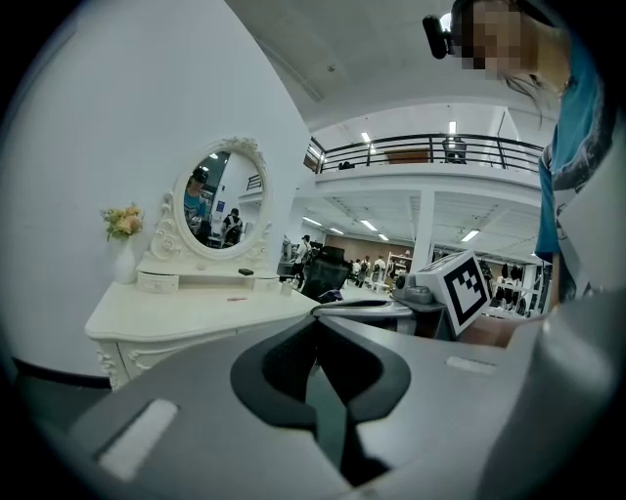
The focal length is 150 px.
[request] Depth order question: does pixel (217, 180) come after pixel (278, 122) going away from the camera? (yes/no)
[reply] No.
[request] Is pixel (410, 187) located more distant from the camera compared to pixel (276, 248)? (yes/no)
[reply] Yes.
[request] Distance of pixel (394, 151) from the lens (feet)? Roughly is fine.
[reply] Roughly 8 ft from the viewpoint.
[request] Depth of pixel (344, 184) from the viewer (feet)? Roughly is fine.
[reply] The depth is 10 ft.
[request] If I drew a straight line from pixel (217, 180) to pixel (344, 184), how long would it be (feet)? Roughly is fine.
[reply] Straight line: 9 ft.
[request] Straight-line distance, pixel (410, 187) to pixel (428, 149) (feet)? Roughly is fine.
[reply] Best guess: 3 ft.
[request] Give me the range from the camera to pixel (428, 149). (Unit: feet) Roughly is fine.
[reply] Looks like 7 ft.
